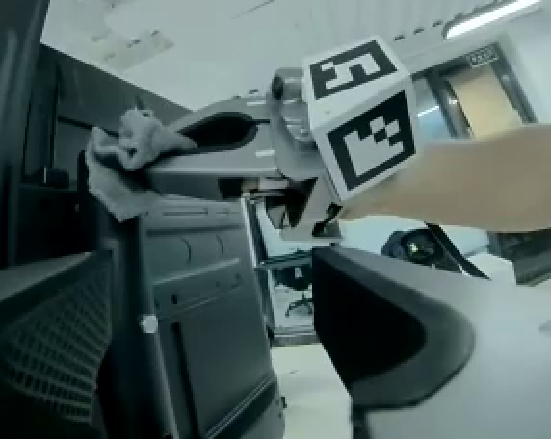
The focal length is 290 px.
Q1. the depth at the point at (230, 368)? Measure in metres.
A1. Approx. 0.504 m

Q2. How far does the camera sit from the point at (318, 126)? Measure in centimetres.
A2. Approx. 15.1 cm

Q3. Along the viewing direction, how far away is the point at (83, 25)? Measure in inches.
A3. Approx. 53.1 in

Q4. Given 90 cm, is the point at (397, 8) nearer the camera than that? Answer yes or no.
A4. No

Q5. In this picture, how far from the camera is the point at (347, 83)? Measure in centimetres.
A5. Approx. 15.9 cm

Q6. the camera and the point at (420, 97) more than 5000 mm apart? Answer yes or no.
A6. No

